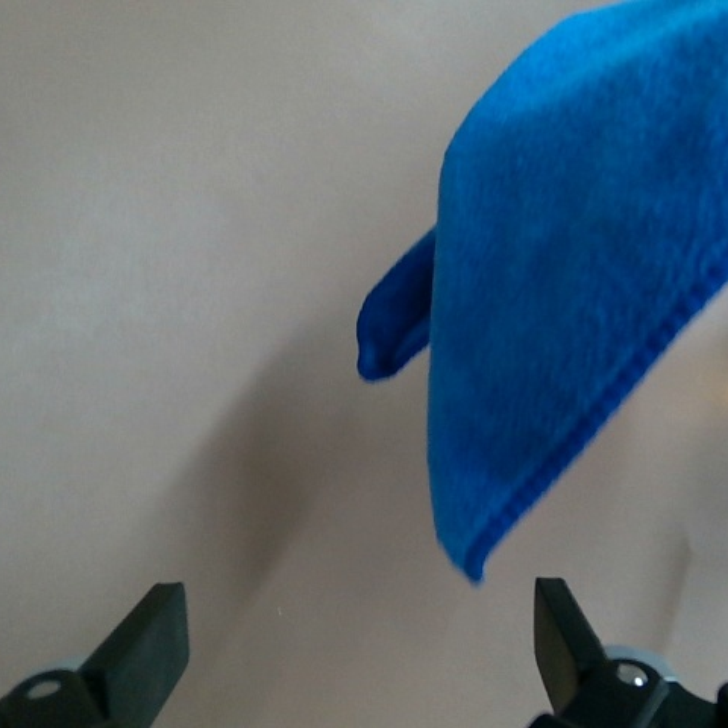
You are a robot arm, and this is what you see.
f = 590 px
- the towel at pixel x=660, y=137 depth estimate: 11.8 cm
- the towel left/right of gripper: Right
